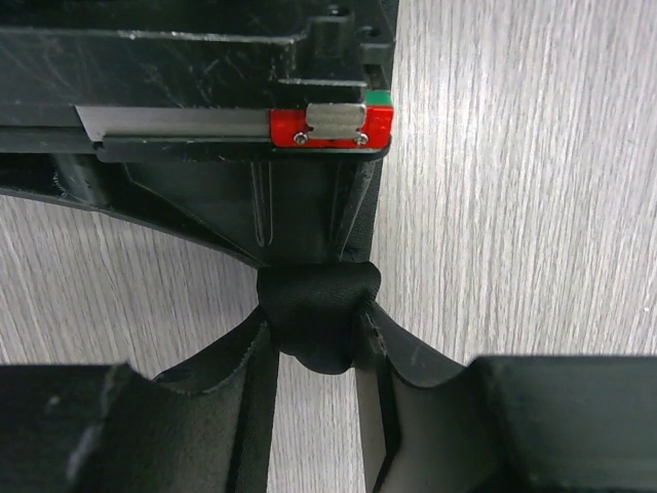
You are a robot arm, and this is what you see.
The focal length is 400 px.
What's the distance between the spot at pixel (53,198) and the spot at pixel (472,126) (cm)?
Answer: about 13.1 cm
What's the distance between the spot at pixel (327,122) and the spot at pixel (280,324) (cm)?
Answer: about 7.7 cm
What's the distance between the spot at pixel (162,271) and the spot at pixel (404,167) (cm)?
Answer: about 10.2 cm
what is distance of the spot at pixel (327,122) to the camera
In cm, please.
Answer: about 6.5 cm
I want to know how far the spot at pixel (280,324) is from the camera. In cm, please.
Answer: about 12.6 cm
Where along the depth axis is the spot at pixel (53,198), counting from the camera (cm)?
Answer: about 8.7 cm
